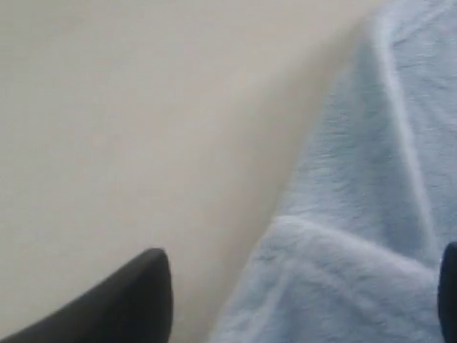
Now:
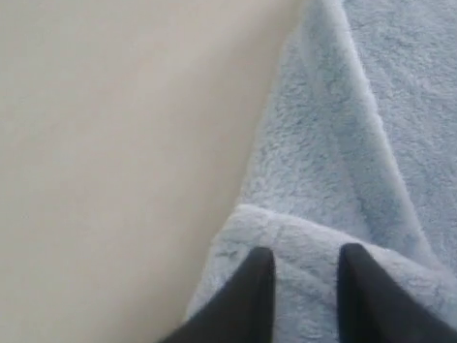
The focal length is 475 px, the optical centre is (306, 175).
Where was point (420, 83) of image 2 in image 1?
[453, 123]
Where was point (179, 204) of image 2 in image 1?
[231, 208]
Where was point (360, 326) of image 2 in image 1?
on the gripper
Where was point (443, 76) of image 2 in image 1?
out of view
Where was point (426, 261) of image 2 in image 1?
hidden
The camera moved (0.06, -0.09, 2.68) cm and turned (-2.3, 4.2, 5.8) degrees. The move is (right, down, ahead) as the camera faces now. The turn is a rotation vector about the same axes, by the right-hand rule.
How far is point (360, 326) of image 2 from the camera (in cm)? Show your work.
Same point in image 1: it moves with the camera, so can't triangulate
Depth ≈ 11.1 cm
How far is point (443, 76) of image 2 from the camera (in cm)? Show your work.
Same point in image 1: out of view, so can't triangulate
Depth ≈ 21.8 cm
